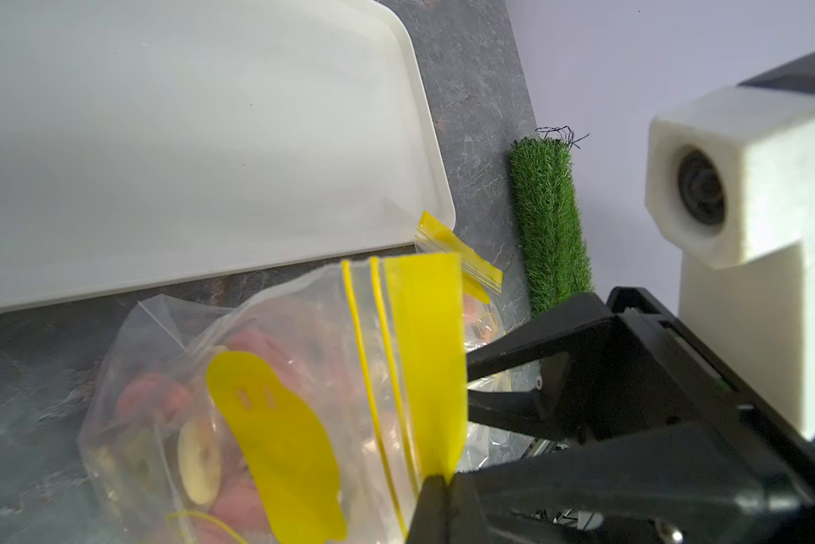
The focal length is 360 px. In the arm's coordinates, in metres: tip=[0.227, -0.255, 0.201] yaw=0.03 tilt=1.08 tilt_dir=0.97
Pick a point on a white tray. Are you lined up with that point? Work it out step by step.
White tray: pixel (170, 129)
Where the gripper would land if it went straight down: (208, 456)
Error right in the image ~ -0.057 m
Error up in the image ~ 0.177 m
Image right, in the arm's axes = (cos(yaw), sin(yaw)) = (cos(0.03), sin(0.03)) = (1.000, 0.030)
Image up, in the arm's axes = (-sin(yaw), cos(yaw)) = (-0.030, 1.000)
Move = error right * image right + error up * image up = -0.057 * (1.000, 0.030) + 0.177 * (-0.030, 1.000) = (-0.062, 0.175) m
Goal = tip + move = (0.227, -0.255) + (-0.062, 0.175) = (0.165, -0.080) m
Length of the move = sqrt((-0.062)**2 + 0.175**2) = 0.186 m
Lined up (within 0.02 m)? 0.186 >= 0.02, so no
